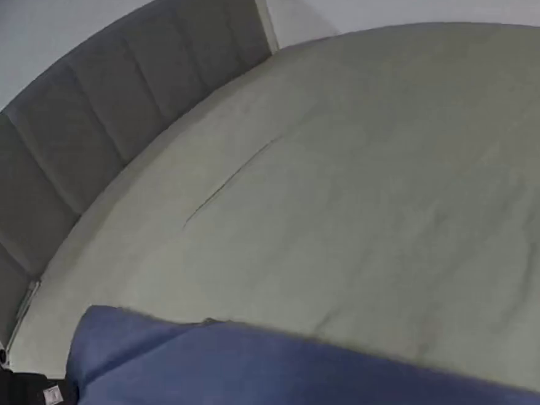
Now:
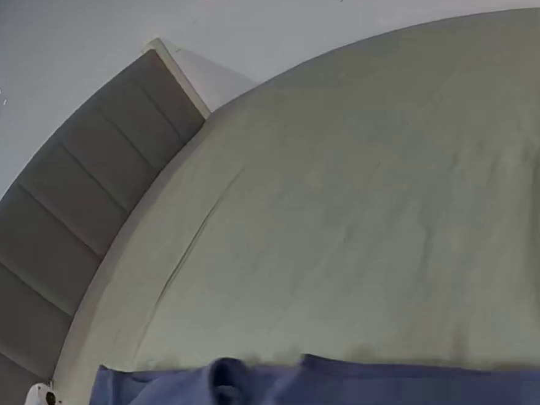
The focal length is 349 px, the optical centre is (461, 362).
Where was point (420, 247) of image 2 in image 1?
[523, 262]
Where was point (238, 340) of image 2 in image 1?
[277, 301]
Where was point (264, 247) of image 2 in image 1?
[328, 202]
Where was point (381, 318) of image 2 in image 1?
[468, 329]
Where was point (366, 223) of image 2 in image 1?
[460, 214]
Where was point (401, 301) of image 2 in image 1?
[496, 316]
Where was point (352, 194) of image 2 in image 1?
[444, 176]
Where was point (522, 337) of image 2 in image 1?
out of view
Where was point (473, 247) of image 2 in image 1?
out of view
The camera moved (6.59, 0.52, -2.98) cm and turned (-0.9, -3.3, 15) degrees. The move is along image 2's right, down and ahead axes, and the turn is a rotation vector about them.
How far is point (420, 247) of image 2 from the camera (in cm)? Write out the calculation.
Match in image 1: (523, 262)
Lens distortion: small
Corrected for the turn = (523, 262) rotated by (0.9, 3.3, -15) degrees = (515, 240)
Shift in x = 515 - 420 = 95 px
Pixels from centre = 515 - 461 = 54 px
Depth = (focal length * move right - pixels from centre * move ahead) / shift = (349 * 6.59 - 54 * (-2.98)) / 95 = (2299.91 - (-160.92)) / 95 = 2460.83 / 95 = 25.9 cm
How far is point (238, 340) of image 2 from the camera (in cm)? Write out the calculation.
Match in image 1: (277, 301)
Lens distortion: too large to triangulate
Estimated depth: about 26.1 cm
